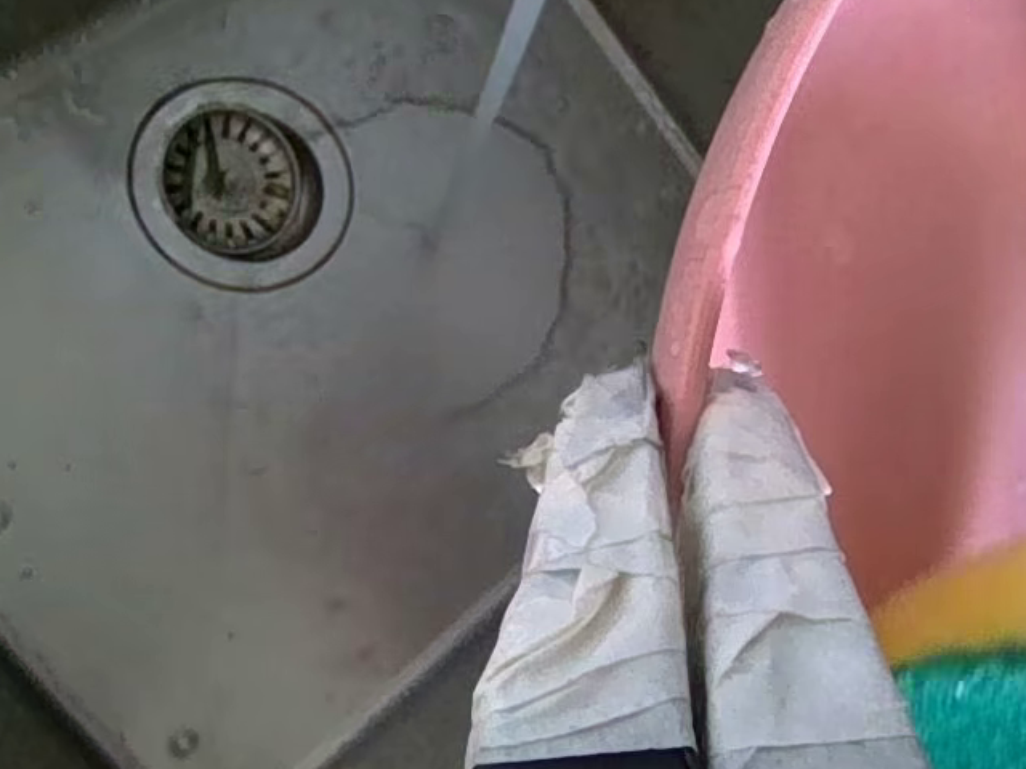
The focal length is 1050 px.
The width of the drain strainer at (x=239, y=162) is 4.6 in.
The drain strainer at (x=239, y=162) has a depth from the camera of 22.6 in.
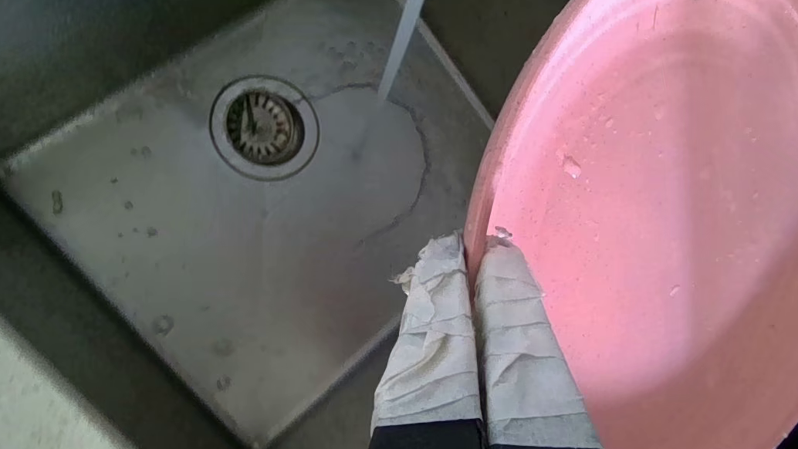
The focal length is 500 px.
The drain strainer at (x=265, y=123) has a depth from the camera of 22.4 in.
